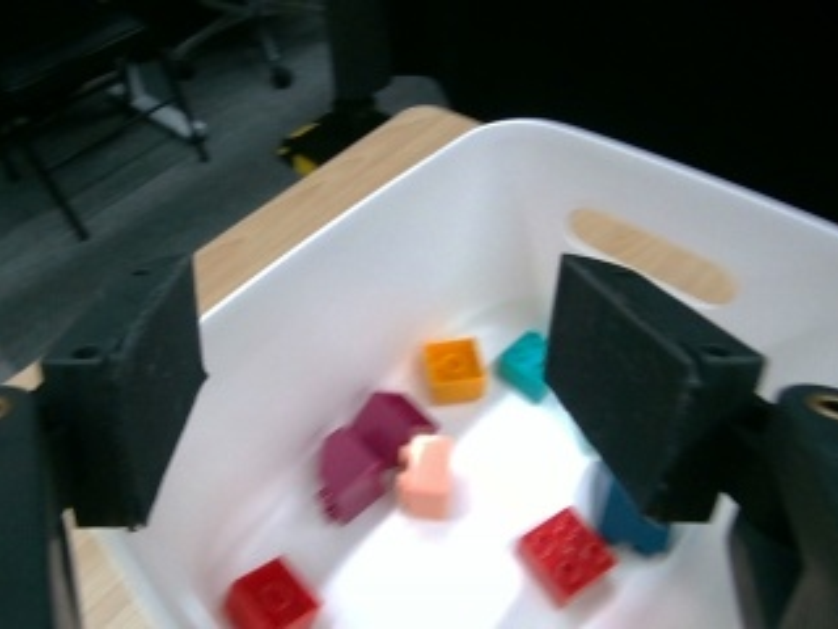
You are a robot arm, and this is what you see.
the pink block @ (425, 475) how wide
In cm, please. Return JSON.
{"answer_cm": 2.7}

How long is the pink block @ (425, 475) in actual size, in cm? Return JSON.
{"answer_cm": 4.4}

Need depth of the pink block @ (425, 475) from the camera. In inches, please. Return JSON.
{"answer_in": 11.0}

